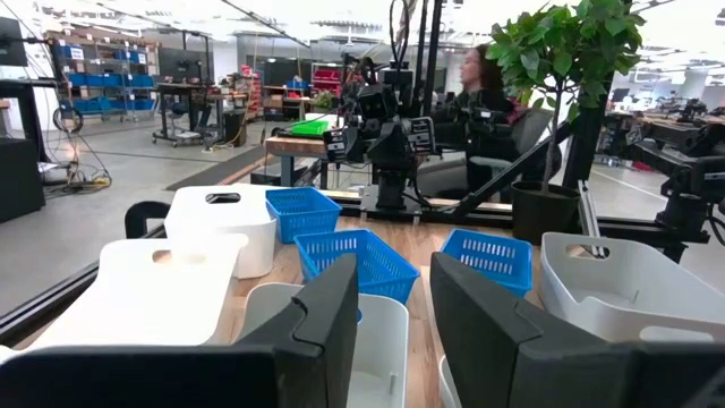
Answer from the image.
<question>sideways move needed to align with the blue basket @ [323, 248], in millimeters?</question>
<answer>Left: 70 millimeters.</answer>
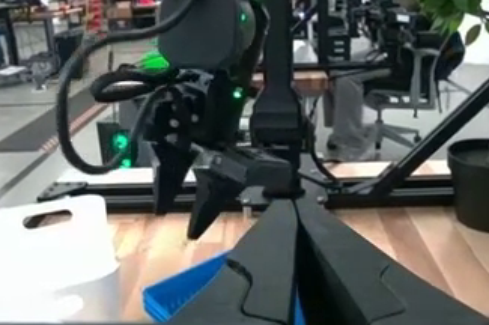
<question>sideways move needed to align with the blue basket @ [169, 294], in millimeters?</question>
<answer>Left: 91 millimeters.</answer>
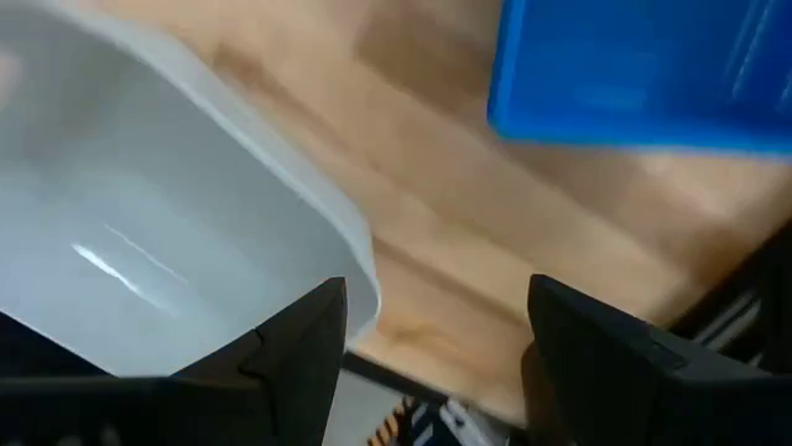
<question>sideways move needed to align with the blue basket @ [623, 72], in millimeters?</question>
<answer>Right: 114 millimeters.</answer>
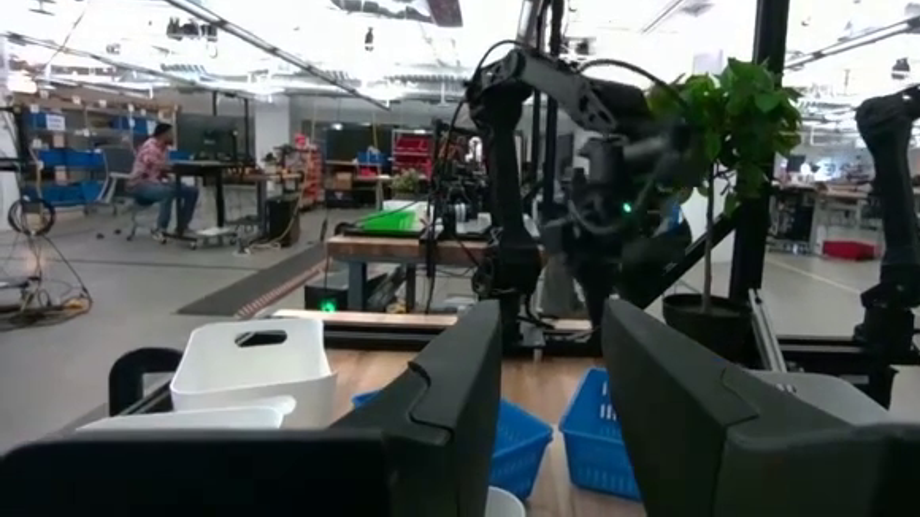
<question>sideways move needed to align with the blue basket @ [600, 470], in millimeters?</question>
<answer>Right: 67 millimeters.</answer>
